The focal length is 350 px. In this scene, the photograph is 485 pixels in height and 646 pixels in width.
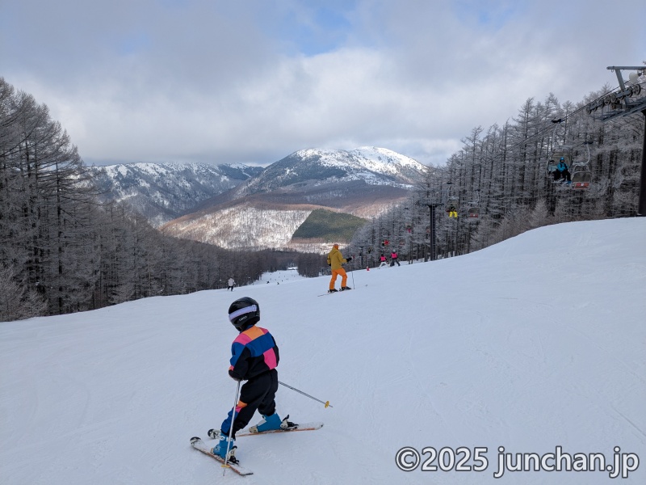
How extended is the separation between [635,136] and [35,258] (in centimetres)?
4415

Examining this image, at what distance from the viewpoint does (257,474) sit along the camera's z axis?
341 cm

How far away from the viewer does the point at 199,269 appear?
7038 cm

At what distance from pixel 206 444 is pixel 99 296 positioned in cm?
4138

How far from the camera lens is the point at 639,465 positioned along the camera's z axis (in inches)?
129

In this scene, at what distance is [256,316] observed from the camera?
3703mm

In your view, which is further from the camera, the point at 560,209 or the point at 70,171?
the point at 560,209

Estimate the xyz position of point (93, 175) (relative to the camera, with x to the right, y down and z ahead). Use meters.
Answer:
(-17.54, -5.15, 26.98)

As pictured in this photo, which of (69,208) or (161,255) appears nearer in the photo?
(69,208)

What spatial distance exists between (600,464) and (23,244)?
2656cm

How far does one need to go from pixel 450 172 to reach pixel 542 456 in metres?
51.9

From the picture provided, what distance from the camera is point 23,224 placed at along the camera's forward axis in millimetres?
20078

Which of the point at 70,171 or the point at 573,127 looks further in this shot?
the point at 573,127

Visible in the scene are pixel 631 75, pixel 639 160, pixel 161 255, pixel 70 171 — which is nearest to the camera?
pixel 631 75

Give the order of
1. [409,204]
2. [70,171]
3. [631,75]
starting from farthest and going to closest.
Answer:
[409,204] → [70,171] → [631,75]

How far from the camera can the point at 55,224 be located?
23906 mm

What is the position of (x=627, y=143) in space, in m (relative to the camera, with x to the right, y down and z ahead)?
(23.83, -7.75, 27.70)

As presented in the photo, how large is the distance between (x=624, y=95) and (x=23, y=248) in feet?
96.9

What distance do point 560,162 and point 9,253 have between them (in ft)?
90.2

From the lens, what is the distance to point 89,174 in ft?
87.1

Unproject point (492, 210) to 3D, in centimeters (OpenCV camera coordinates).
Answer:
(1962, -370, 4100)

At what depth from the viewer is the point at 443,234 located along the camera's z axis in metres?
52.1

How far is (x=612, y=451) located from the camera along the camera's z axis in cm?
347
